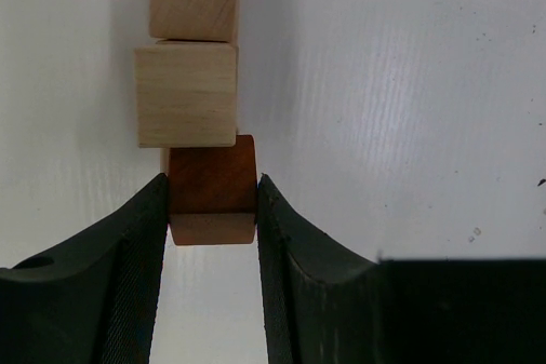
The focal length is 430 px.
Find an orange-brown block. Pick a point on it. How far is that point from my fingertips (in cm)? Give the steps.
Where the fingertips would meet: pixel (211, 183), depth ≈ 14.9 cm
Orange-brown block: pixel (213, 166), depth ≈ 14.0 cm
Ahead = object depth - fingertip depth = 14.0 - 14.9 = -0.9 cm
Right of the fingertips ≈ 0.1 cm
Down from the fingertips ≈ -0.6 cm
Distance = √(ahead² + right² + down²) = √((-0.9)² + 0.1² + (-0.6)²) = 1.1 cm
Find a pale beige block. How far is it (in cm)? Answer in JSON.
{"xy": [187, 94], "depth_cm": 12.5}
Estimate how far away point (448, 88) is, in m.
0.205
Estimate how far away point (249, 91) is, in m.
0.199
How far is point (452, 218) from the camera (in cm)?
22.2
